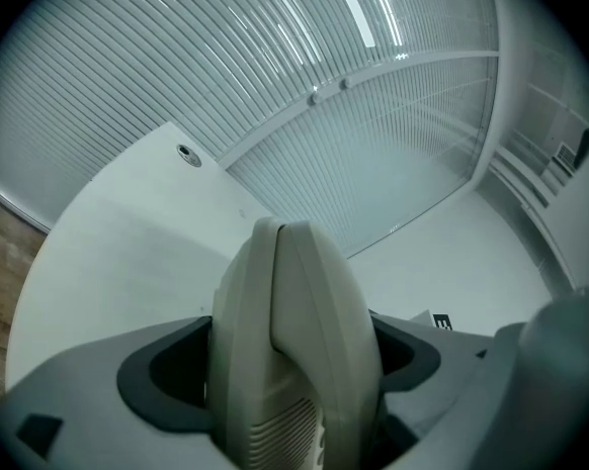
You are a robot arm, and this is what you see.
[request] need distance the spot at pixel [216, 253] to the spot at pixel [336, 135]
(in centimeters) Digits only.
[reply] 51.3
[request] Compare the depth of the spot at pixel [391, 282] and the spot at pixel [176, 221]; which is closer to the camera?
[reply] spot at pixel [176, 221]
[request] What's the depth of the spot at pixel [336, 135] in this frame, in centimeters? Digits only.
[reply] 46.4
[request] How far away does the spot at pixel [216, 253] sit from the point where this was shot, in centimeters? Digits only.
[reply] 21.0
[request] What depth would a depth sensor at the camera report for the spot at pixel [355, 210], in centimeters? Digits only.
[reply] 78.8
[request] What is the Euclidean distance between the spot at pixel [176, 221] and the spot at pixel [355, 210], in centimeters? Digits only.
[reply] 79.1
[request] please estimate depth for the spot at pixel [385, 238]
(in centimeters) Digits only.
[reply] 110.3
[request] Find the depth of the spot at pixel [220, 228]. (in centimeters) Digits only.
[reply] 25.2
